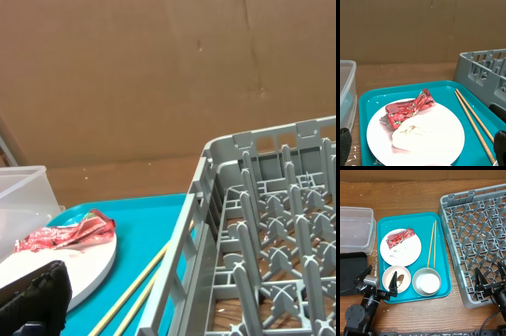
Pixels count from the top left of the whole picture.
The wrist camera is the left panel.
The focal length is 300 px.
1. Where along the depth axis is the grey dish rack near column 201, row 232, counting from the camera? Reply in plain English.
That's 32.2 cm.
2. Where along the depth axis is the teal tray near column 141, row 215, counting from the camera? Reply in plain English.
That's 52.2 cm.
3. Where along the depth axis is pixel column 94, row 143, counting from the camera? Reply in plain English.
That's 83.4 cm.
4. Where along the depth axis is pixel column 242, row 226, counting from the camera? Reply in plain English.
That's 26.3 cm.
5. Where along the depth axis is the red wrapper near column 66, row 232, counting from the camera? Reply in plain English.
That's 46.7 cm.
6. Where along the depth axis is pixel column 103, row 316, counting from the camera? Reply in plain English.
That's 34.5 cm.
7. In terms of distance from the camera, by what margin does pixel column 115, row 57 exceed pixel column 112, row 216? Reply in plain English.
The gap is 13.0 cm.
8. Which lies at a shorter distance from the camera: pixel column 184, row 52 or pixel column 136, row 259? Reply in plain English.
The nearer one is pixel column 136, row 259.
